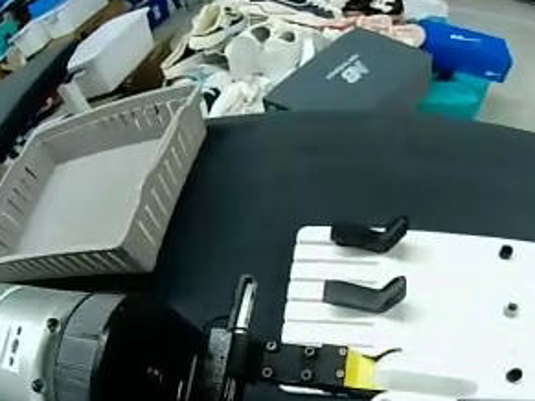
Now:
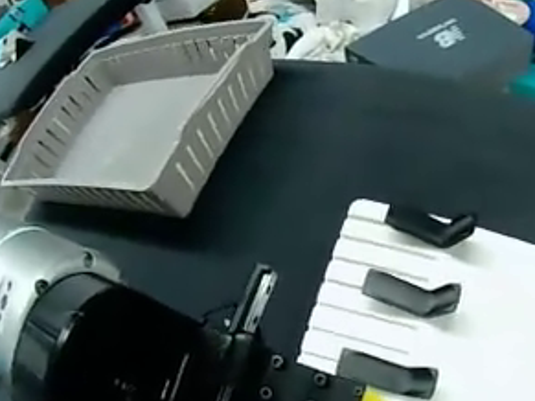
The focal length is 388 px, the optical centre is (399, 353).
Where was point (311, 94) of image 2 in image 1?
[243, 145]
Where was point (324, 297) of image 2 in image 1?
[290, 314]
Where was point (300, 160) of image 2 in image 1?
[245, 204]
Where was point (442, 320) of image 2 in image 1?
[395, 311]
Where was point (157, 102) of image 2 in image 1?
[103, 173]
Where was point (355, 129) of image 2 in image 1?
[288, 168]
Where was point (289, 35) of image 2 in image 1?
[208, 95]
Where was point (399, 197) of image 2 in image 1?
[338, 219]
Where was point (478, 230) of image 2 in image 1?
[411, 232]
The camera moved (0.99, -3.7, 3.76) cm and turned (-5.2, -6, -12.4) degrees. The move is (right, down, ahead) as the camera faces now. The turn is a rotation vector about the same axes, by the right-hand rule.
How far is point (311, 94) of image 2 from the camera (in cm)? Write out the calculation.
Match in image 1: (243, 145)
Lens distortion: too large to triangulate
Depth ≈ 34.9 cm
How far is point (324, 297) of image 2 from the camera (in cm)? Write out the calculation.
Match in image 1: (290, 314)
Lens distortion: small
Without the rotation = (290, 314) rotated by (5.2, 6, 12.4) degrees = (346, 261)
Parallax in y = 261 − 297 = -36 px
Pixels from centre = 261 − 353 = -92 px
Depth = (focal length × move down − pixels from centre × move ahead) ÷ parallax = (388 × (-3.7) − (-92) × 3.76) ÷ (-36) = (-1435.6 − (-345.92)) ÷ (-36) = -1089.68 ÷ (-36) = 30.3 cm
